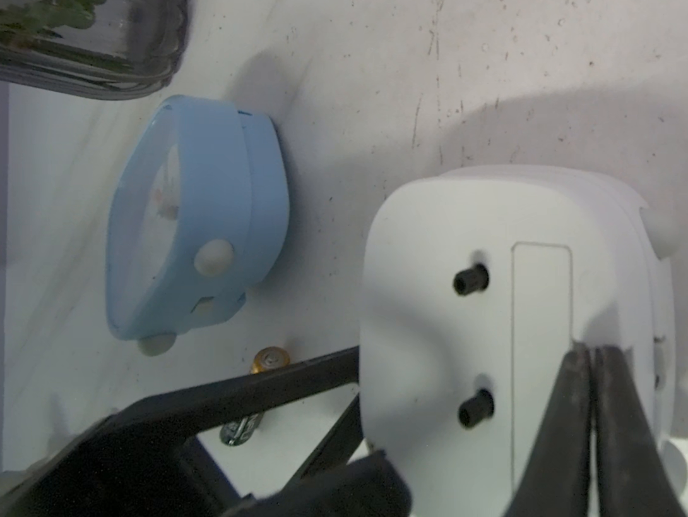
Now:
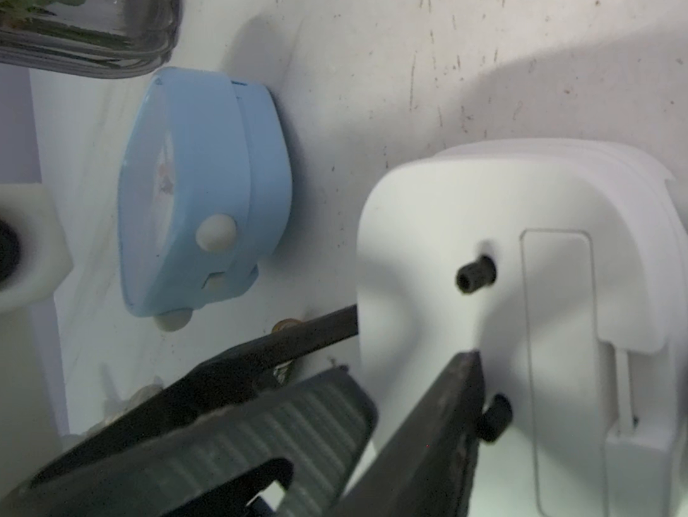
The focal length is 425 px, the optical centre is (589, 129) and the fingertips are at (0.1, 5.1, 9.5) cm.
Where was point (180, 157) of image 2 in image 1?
[184, 181]
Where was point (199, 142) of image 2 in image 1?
[203, 167]
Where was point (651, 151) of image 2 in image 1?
[630, 184]
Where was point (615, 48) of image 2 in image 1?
[605, 104]
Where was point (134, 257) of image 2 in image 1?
[122, 280]
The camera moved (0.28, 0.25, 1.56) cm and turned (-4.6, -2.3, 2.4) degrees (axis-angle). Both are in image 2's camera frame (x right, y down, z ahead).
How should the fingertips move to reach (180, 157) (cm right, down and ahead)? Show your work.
Same point in image 1: (184, 181)
Lens distortion: small
Without the rotation = (184, 181) rotated by (4.6, 2.3, -2.4) degrees = (220, 161)
Disparity in x = 220 − 180 = 40 px
Pixels from centre = 220 − 589 = -369 px
Depth = (focal length × move right − pixels from centre × move ahead) / disparity = (425 × 0.28 − (-369) × 1.56) / 40 = (119 − (-575.64)) / 40 = 694.64 / 40 = 17.4 cm
Right of the camera = (x − centre x) × depth / focal length = (180 − 589) × 17.4 / 425 = -16.7 cm
Down from the camera = (y − centre y) × depth / focal length = (157 − 129) × 17.4 / 425 = 1.1 cm
Offset = (right, down, depth) − fingertips = (-16.7, 1.1, 17.4) − (0.1, 5.1, 9.5) = (-16.8, -4.0, 7.9) cm
Between the fingers? no
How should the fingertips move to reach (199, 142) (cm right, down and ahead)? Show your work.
Same point in image 1: (203, 167)
Lens distortion: small
Without the rotation = (203, 167) rotated by (4.6, 2.3, -2.4) degrees = (236, 147)
Disparity in x = 236 − 199 = 37 px
Pixels from centre = 236 − 589 = -353 px
Depth = (focal length × move right − pixels from centre × move ahead) / disparity = (425 × 0.28 − (-353) × 1.56) / 37 = (119 − (-550.68)) / 37 = 669.68 / 37 = 18.1 cm
Right of the camera = (x − centre x) × depth / focal length = (199 − 589) × 18.1 / 425 = -16.6 cm
Down from the camera = (y − centre y) × depth / focal length = (142 − 129) × 18.1 / 425 = 0.6 cm
Offset = (right, down, depth) − fingertips = (-16.6, 0.6, 18.1) − (0.1, 5.1, 9.5) = (-16.7, -4.5, 8.6) cm
Between the fingers? no
